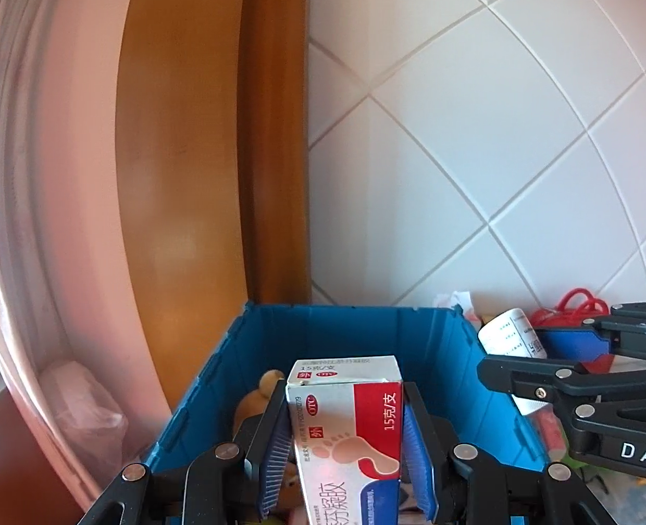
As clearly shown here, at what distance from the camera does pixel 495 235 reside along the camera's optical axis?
0.710 meters

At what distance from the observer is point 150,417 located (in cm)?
100.9

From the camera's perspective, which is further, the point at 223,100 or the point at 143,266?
the point at 143,266

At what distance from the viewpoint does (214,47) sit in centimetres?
50.2

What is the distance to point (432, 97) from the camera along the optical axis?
0.639 metres

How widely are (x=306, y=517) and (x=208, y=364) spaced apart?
235mm

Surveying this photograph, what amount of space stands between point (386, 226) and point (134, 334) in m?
0.857

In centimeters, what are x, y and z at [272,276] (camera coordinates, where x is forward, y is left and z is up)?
(68.7, 11.0, -2.9)

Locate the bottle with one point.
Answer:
[508, 336]

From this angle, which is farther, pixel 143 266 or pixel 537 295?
pixel 537 295

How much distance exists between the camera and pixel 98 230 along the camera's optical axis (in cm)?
82.6

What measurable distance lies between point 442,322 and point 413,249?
228mm

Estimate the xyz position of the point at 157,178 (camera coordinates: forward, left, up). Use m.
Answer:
(0.593, 0.346, 0.184)

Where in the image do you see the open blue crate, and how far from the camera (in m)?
(333,331), 0.593 m

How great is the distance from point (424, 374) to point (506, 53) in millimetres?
803

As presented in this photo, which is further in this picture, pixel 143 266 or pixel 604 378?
pixel 143 266

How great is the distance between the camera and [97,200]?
0.798 metres

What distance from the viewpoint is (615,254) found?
666mm

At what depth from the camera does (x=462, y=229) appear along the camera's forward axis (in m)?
0.717
